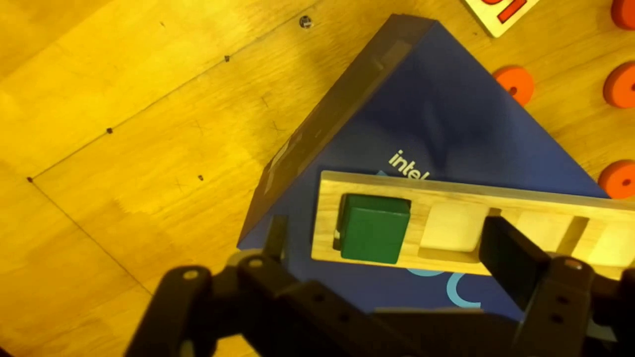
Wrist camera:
**Question:** distance camera the long pale wooden board at [419, 213]
Measure in millimeters. No need to be exact.
**Answer:** 203mm

**Question:** Quick one: depth of point [238, 58]? Measure in millimeters. No need to be exact.
**Answer:** 296mm

**Question:** i need the depth for point [218, 236]
Measure in millimeters. No need to be exact.
**Answer:** 379mm

**Question:** How far is the long pale wooden board at [419, 213] away from point [366, 109]? Measure in millimeters. No need to be exact.
**Answer:** 65mm

